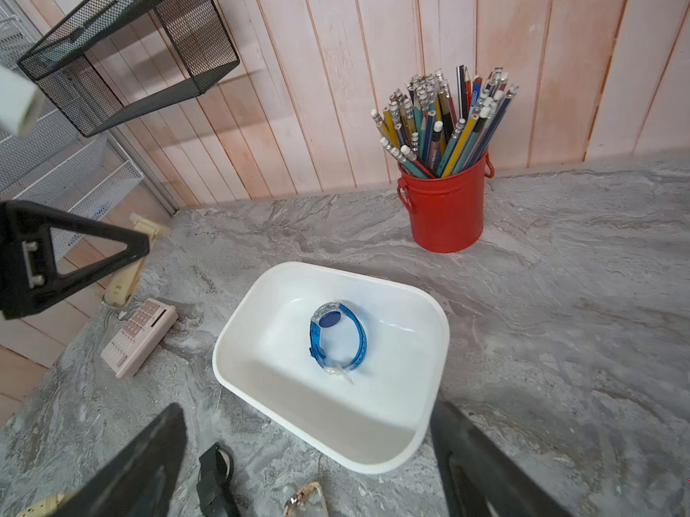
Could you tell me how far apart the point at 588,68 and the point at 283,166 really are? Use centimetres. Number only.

49.3

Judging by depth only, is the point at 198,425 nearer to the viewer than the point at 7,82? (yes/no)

No.

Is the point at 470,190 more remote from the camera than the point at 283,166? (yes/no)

No.

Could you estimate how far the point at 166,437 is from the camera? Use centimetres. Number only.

7.8

